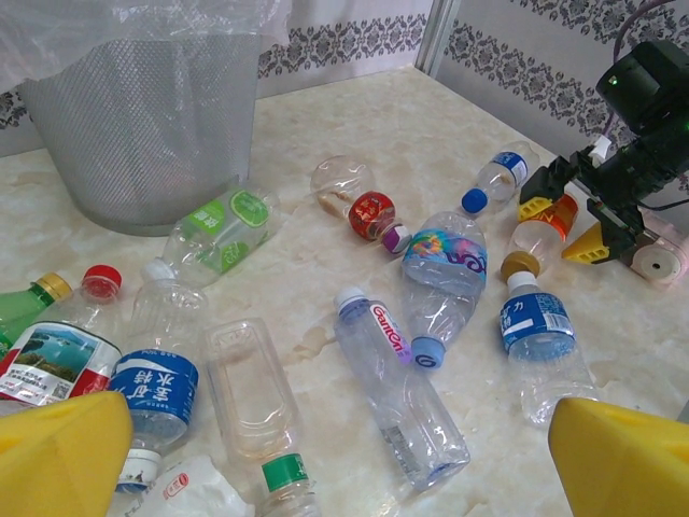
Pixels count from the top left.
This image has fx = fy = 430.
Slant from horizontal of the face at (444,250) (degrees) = 5 deg
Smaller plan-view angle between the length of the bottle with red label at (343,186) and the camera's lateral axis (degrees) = 53 deg
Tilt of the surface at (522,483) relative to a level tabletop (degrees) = 0 deg
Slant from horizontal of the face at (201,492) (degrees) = 14 deg
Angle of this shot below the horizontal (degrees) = 47 deg
